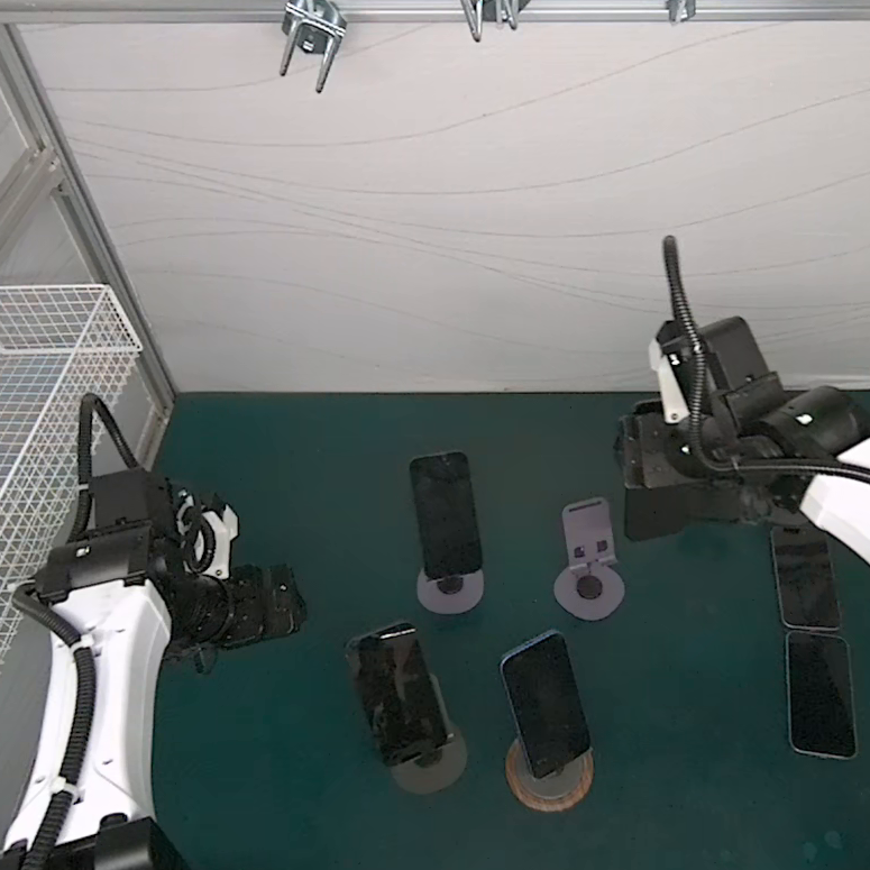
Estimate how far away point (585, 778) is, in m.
0.866
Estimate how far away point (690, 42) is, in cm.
88.7
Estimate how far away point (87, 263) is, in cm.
105.8
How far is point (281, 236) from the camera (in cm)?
106.5
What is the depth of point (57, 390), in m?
0.683
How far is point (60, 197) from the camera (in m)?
0.984
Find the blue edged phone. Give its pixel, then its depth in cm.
(540, 687), 78.4 cm
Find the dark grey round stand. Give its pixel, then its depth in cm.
(437, 771), 87.9 cm
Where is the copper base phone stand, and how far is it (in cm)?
(562, 788), 86.3 cm
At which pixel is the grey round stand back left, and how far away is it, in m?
(460, 595), 1.024 m
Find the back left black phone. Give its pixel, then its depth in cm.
(447, 521), 96.0 cm
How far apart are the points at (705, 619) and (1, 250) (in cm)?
87.7
